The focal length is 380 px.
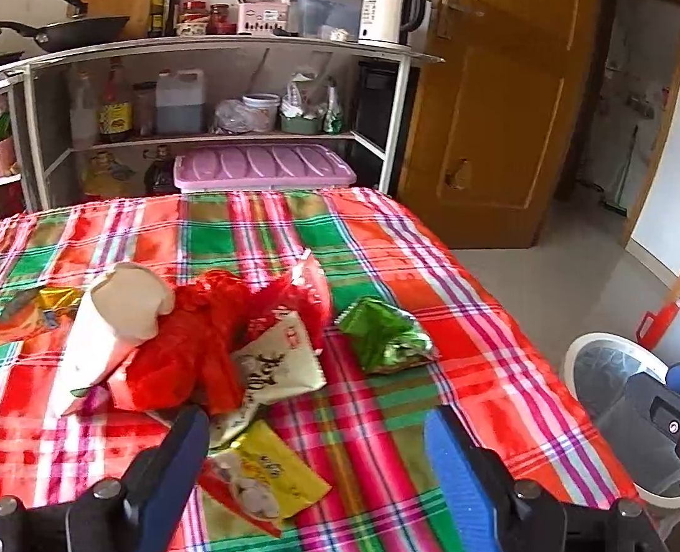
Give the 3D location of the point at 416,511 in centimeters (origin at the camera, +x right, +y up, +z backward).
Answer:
(4.0, -11.5, -16.2)

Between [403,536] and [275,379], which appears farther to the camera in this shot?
[275,379]

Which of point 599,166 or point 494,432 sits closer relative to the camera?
point 494,432

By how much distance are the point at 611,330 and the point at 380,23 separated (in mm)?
1364

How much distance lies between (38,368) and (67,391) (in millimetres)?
64

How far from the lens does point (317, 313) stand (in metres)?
0.233

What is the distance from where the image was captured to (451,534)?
151mm

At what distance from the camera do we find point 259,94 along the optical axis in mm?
1205

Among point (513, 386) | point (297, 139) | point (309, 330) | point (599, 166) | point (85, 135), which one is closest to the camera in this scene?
point (309, 330)

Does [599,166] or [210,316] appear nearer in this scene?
[210,316]

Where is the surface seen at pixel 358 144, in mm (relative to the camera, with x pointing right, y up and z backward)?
(68, 464, -1299)

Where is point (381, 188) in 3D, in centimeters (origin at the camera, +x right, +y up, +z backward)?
(12.6, 26.4, -113.7)

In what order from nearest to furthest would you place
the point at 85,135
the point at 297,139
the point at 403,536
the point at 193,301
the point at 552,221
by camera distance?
the point at 403,536 → the point at 193,301 → the point at 85,135 → the point at 297,139 → the point at 552,221

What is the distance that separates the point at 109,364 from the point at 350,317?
0.138 m

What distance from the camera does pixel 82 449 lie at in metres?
0.153

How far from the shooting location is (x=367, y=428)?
0.203 metres

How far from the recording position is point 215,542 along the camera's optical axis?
0.133m

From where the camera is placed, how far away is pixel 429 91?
1101 millimetres

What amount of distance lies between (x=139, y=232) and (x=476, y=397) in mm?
323

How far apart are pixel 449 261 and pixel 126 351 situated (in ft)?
1.006

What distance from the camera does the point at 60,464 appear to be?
14.1 cm

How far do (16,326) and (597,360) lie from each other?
22.52 inches

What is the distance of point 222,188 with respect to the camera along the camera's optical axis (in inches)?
38.70
